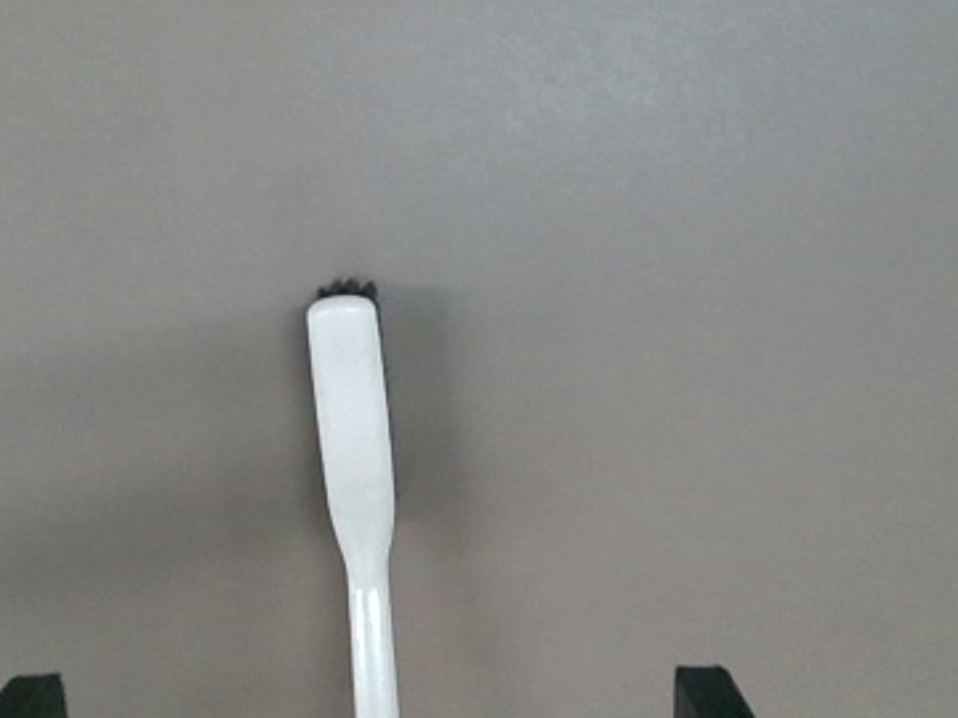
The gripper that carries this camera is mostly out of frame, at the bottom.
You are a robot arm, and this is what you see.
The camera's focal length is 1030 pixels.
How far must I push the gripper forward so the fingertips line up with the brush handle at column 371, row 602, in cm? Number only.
39.9
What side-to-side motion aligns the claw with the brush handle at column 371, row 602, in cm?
left by 2.4
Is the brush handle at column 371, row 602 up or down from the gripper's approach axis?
down
